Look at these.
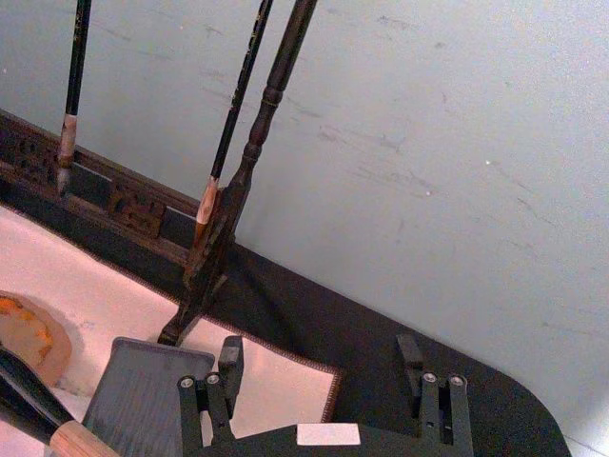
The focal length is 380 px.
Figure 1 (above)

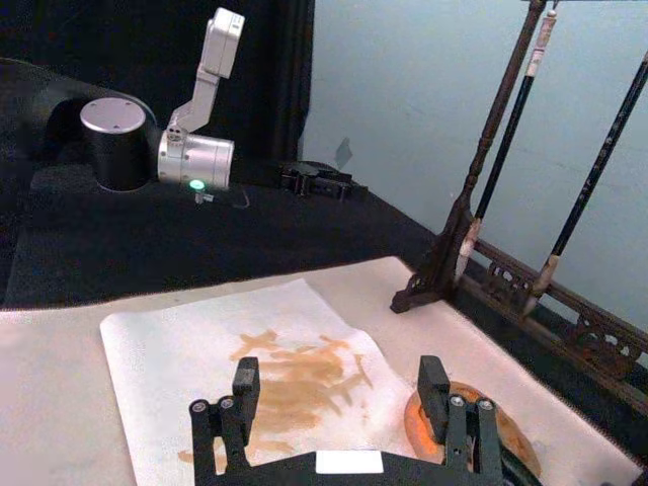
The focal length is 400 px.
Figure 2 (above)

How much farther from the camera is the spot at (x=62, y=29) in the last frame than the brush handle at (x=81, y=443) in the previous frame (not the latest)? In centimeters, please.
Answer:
60 centimeters
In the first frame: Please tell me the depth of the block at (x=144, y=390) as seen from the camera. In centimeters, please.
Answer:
21 centimeters
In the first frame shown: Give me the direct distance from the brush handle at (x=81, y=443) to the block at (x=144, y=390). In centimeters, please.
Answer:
5 centimeters
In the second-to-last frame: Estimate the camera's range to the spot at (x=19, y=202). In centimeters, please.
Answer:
38 centimeters
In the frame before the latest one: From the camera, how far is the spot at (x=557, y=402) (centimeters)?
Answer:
43 centimeters
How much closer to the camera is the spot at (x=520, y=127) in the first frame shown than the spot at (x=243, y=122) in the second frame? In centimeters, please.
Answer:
67 centimeters
